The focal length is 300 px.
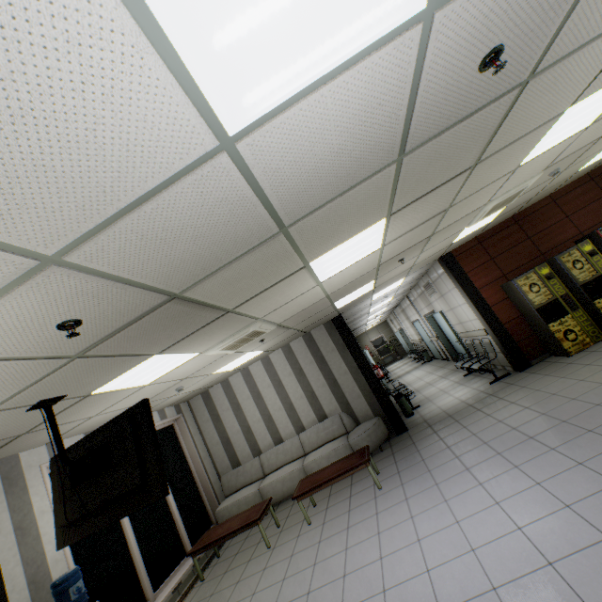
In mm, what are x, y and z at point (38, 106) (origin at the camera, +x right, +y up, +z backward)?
(-771, 569, -882)

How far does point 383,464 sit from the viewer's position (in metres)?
6.18

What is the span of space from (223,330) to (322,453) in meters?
4.56

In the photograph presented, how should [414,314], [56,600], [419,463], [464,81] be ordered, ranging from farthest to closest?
[414,314]
[419,463]
[56,600]
[464,81]

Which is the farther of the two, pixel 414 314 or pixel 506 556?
pixel 414 314

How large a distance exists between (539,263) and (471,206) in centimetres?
409

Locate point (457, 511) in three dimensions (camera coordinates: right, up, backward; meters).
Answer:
(1.90, -2.56, -3.66)

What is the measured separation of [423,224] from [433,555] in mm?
3900

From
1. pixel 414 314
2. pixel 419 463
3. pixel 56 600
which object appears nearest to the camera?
pixel 56 600

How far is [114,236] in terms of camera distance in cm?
149

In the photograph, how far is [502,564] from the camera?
268cm

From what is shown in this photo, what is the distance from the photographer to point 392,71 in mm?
1434

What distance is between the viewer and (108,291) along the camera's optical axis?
1.88 metres

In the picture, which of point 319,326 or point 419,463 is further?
point 319,326

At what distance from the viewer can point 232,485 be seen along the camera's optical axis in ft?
25.3

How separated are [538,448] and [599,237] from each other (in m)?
5.30

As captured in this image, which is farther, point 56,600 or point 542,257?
point 542,257

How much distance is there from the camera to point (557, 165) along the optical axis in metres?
4.98

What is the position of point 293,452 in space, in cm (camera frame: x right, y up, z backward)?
(-20, -384, -761)

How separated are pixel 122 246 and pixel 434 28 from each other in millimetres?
1802

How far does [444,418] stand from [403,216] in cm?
537

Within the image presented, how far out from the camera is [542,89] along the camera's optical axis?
2.35m

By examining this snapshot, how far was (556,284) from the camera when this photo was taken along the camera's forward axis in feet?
21.5
